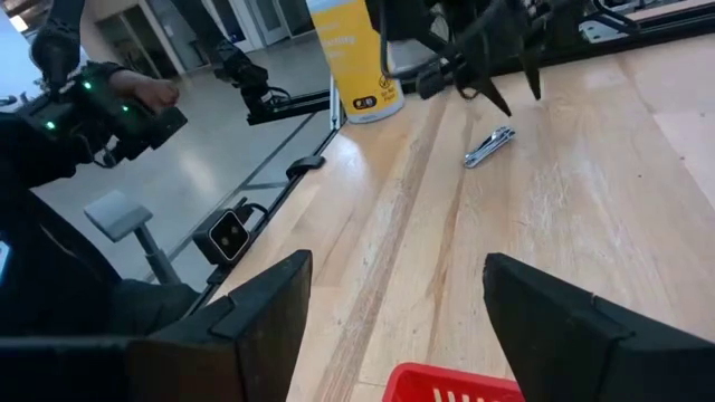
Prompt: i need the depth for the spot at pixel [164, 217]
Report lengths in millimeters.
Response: The spot at pixel [164, 217] sits about 2638 millimeters away.

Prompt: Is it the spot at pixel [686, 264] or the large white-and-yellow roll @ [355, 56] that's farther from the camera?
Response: The large white-and-yellow roll @ [355, 56], I'd say.

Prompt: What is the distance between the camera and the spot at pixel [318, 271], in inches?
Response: Around 13.6 inches.

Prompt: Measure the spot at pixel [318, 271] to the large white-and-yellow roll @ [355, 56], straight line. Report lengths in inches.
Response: It's about 14.0 inches.

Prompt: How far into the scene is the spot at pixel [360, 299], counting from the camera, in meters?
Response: Somewhere near 0.300 meters.

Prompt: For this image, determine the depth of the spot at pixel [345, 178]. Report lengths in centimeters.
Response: Roughly 48.2 centimeters.

